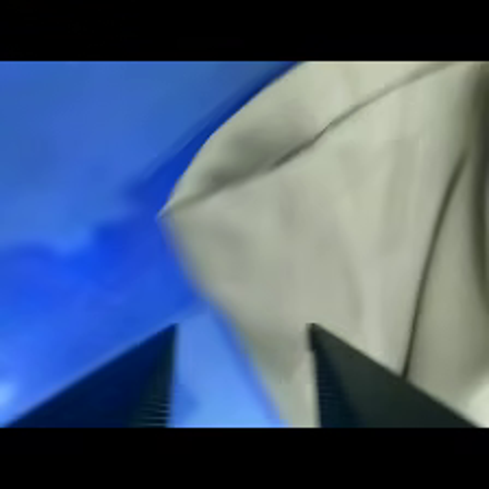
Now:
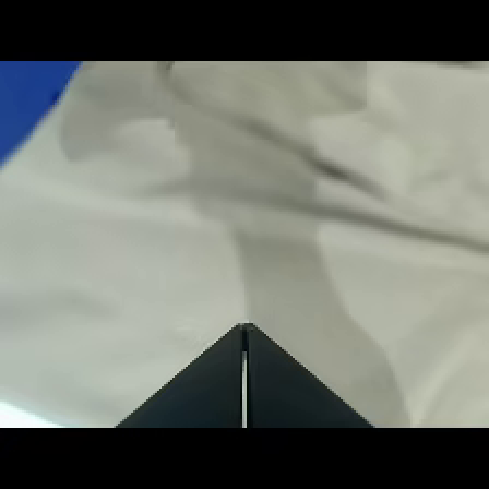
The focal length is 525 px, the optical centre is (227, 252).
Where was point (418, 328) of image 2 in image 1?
out of view
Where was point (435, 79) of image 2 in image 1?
out of view
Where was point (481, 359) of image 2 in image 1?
out of view
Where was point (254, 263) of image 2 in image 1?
out of view
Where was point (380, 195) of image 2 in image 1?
out of view
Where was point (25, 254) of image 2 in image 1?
out of view
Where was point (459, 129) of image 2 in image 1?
out of view
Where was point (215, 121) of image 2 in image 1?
out of view
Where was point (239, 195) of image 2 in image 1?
out of view
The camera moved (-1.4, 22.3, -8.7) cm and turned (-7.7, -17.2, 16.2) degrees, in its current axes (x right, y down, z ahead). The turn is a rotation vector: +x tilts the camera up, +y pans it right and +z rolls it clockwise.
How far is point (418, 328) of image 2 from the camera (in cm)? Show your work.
Same point in image 1: out of view, so can't triangulate
Depth ≈ 35.5 cm
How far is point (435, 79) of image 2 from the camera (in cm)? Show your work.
Same point in image 1: out of view, so can't triangulate
Depth ≈ 31.1 cm
